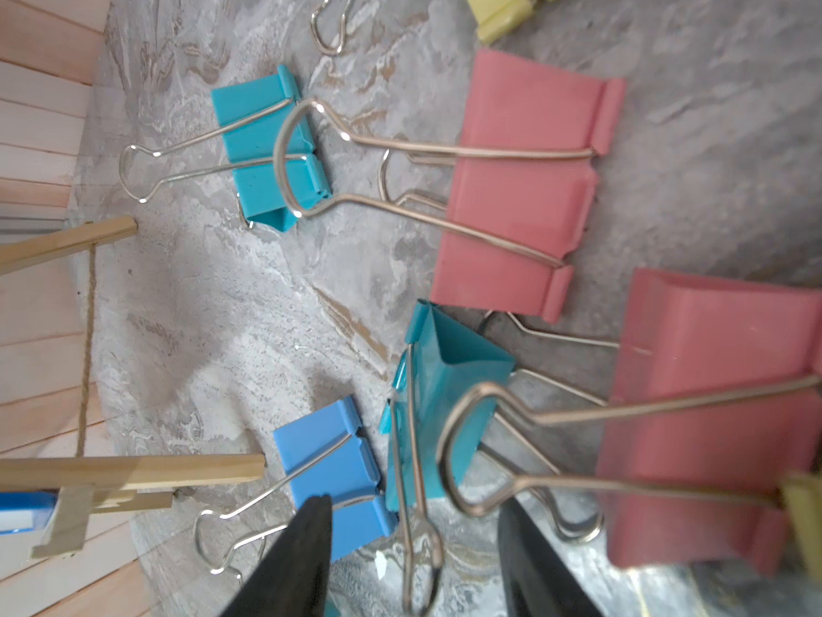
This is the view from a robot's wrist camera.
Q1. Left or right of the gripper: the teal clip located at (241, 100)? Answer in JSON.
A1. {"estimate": "left"}

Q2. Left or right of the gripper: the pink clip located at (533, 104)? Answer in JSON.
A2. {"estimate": "right"}

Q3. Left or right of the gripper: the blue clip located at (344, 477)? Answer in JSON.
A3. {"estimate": "left"}

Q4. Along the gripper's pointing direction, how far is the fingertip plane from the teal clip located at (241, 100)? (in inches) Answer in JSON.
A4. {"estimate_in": 3.8}

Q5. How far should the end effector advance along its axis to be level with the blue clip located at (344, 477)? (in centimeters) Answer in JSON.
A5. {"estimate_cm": 3.6}

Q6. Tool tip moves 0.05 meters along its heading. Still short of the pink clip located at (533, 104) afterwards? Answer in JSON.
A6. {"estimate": false}

